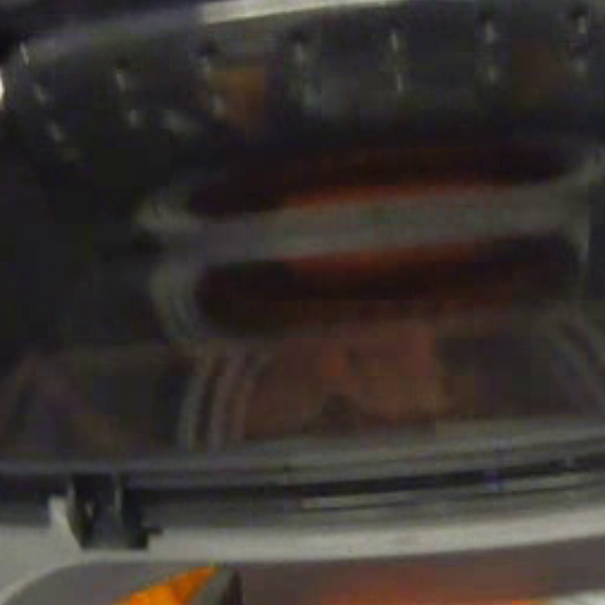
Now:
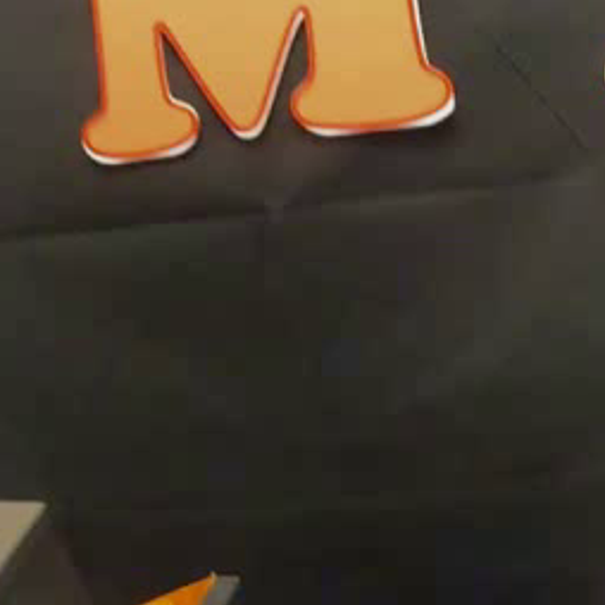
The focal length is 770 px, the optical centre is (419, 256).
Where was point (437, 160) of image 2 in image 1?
out of view
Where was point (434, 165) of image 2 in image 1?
out of view
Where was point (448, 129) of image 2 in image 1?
out of view
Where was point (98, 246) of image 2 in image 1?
out of view
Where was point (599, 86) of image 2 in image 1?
out of view
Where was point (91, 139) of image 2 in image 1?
out of view
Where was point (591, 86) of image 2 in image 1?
out of view
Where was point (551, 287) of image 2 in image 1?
out of view
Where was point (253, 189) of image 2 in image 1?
out of view
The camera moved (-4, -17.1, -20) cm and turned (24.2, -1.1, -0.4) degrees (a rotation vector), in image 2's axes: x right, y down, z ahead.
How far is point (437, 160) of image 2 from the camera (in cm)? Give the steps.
Match in image 1: out of view, so can't triangulate
Estimated depth ≈ 77.5 cm
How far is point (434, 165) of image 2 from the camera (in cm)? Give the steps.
Match in image 1: out of view, so can't triangulate
Estimated depth ≈ 77.6 cm
